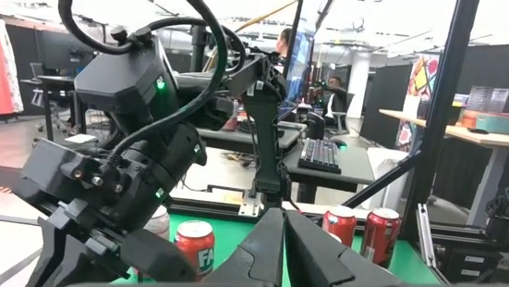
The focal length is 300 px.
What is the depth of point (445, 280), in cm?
62.0
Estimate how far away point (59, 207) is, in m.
0.254
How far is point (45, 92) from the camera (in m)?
3.605
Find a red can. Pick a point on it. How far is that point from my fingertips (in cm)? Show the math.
Where the fingertips would meet: pixel (284, 222), depth ≈ 11.0 cm
Red can: pixel (381, 226), depth ≈ 59.6 cm
Ahead = object depth - fingertip depth = 59.6 - 11.0 = 48.6 cm
Right of the fingertips ≈ 24.0 cm
Down from the fingertips ≈ 9.4 cm
Straight-line distance = √(ahead² + right² + down²) = √(48.6² + 24.0² + 9.4²) = 55.0 cm
